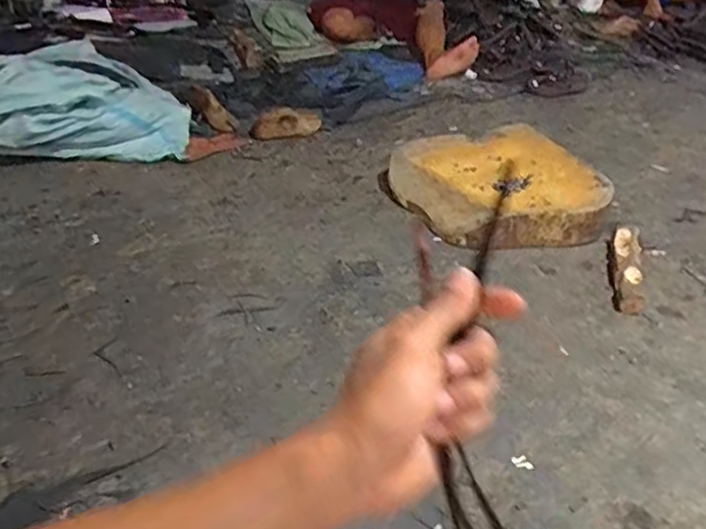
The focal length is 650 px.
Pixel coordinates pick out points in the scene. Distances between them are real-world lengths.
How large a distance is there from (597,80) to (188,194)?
158.3 centimetres

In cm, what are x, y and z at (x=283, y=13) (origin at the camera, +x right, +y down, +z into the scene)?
(-27.0, -97.2, 250.5)

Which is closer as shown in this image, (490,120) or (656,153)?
(656,153)

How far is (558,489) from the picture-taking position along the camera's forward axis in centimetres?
88.2

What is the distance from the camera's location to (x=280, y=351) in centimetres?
107.4

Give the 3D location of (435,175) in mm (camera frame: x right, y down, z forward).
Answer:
(189, -202, 1472)

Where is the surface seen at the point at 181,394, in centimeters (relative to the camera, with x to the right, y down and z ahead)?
(-25.9, 19.7, 98.0)

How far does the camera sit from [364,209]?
1.49m

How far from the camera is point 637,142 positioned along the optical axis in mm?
1862

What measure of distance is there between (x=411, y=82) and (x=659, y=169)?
0.82 m

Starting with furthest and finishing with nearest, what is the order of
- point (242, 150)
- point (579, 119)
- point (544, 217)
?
point (579, 119) → point (242, 150) → point (544, 217)

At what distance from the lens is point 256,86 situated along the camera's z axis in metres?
2.02

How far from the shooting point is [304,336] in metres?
1.11

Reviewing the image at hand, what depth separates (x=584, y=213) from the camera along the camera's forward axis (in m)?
1.35

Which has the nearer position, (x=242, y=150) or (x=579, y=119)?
(x=242, y=150)

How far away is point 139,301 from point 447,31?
5.762ft

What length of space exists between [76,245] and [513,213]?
94.2 cm

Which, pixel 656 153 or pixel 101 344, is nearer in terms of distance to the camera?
pixel 101 344

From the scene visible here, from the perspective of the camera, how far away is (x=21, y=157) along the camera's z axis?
1.55 m

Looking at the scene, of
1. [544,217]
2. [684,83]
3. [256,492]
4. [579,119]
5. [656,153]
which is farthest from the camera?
[684,83]

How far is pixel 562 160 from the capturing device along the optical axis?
1544 mm

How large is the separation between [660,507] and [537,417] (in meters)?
0.20

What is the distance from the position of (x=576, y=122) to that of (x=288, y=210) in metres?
1.03
